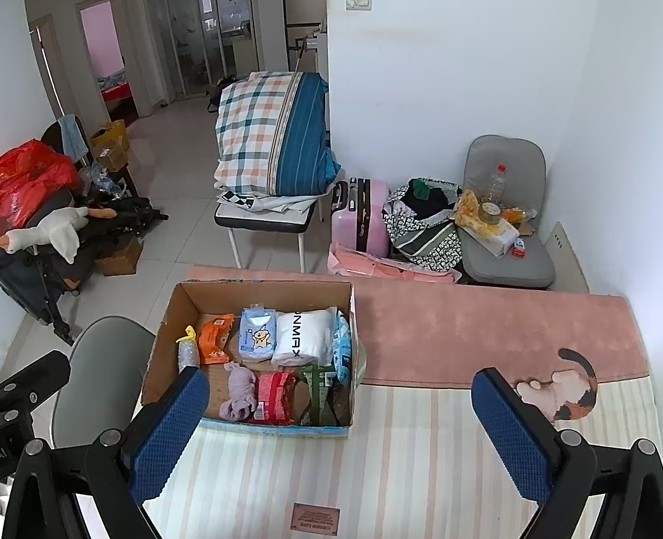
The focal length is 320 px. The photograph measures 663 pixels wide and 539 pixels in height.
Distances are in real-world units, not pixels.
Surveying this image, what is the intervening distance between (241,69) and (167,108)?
1.260 metres

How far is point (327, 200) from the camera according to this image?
6.106ft

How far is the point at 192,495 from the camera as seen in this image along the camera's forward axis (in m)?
0.421

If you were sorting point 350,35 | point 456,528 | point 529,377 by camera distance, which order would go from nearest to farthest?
point 456,528 → point 529,377 → point 350,35

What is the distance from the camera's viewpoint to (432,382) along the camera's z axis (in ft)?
1.826

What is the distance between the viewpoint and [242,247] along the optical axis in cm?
188.0

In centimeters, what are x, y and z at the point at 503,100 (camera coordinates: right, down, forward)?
(68.3, -68.4, 100.9)

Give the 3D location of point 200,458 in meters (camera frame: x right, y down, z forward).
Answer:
(-0.241, 0.342, 0.469)

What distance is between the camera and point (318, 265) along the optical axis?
68.35 inches

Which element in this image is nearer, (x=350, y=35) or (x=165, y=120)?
(x=350, y=35)

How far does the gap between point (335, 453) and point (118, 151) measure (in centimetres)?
240.2

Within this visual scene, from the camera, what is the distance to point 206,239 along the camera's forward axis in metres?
1.948

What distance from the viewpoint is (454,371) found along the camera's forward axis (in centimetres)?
56.8

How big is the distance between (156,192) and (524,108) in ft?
8.759

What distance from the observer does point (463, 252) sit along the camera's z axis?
3.926ft

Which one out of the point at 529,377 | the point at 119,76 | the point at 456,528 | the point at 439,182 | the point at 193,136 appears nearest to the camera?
the point at 456,528

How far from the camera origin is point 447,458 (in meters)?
0.461

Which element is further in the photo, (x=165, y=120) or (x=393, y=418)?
(x=165, y=120)

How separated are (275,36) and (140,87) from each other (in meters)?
2.257

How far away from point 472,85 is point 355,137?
21.64 inches

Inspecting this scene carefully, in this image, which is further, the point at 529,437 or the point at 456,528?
the point at 456,528

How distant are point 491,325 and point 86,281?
7.853 ft

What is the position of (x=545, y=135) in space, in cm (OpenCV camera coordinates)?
(91.4, -58.7, 104.8)
